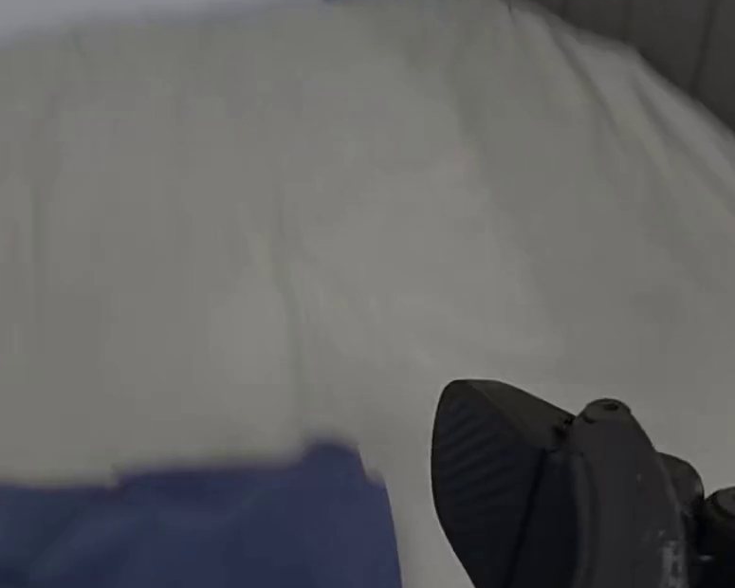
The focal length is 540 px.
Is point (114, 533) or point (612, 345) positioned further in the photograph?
point (612, 345)

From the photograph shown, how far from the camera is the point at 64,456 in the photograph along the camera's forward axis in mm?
319

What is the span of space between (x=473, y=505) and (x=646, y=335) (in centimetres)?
38.7

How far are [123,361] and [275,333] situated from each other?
4.58 inches

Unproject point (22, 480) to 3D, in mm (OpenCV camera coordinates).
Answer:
(-213, 139, 300)

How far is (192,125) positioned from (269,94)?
0.120 meters

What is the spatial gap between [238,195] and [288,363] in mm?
199

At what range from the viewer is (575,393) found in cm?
38.9

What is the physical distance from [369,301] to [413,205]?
123 millimetres

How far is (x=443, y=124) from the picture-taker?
1.997 feet

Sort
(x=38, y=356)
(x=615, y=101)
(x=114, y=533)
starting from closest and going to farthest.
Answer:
(x=114, y=533)
(x=38, y=356)
(x=615, y=101)

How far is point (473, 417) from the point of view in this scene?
0.099m

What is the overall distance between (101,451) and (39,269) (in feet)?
0.639

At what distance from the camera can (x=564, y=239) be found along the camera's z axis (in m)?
0.487

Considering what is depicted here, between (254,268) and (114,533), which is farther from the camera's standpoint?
(254,268)

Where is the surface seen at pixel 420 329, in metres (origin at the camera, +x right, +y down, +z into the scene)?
(0.041, 0.028, 0.425)

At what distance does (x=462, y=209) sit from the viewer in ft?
1.676

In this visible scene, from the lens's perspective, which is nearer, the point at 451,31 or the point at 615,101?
the point at 615,101

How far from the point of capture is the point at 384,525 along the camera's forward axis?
32.1 cm

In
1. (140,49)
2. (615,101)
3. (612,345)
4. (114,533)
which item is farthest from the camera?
(140,49)

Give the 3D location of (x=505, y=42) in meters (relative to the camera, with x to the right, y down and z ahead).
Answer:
(0.235, -0.375, 0.781)

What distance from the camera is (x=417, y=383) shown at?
15.52 inches

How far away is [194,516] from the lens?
1.012 ft
